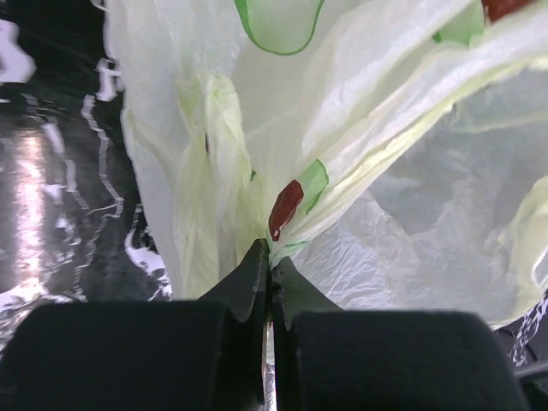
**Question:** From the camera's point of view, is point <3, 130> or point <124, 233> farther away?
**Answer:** point <124, 233>

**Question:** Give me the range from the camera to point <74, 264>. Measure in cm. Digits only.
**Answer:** 20.7

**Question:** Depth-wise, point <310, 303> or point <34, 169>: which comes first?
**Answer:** point <310, 303>

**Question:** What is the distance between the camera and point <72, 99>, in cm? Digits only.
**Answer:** 18.8

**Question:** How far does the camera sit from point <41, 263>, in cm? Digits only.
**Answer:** 19.9

